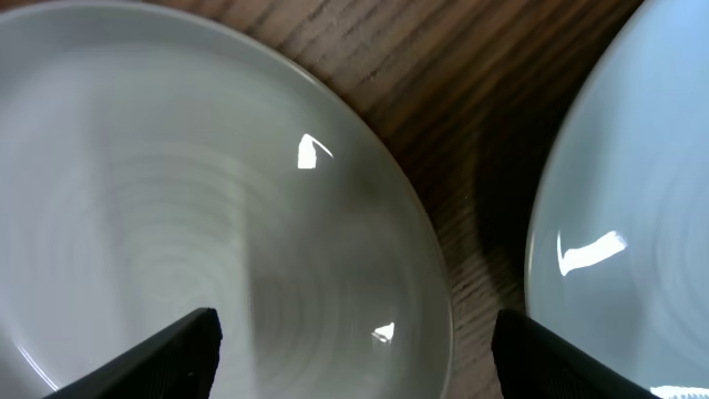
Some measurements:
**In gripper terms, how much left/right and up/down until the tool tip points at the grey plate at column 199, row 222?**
Left 2.0 inches, then up 0.6 inches

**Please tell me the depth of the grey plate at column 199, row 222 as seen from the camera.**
Around 4.7 inches

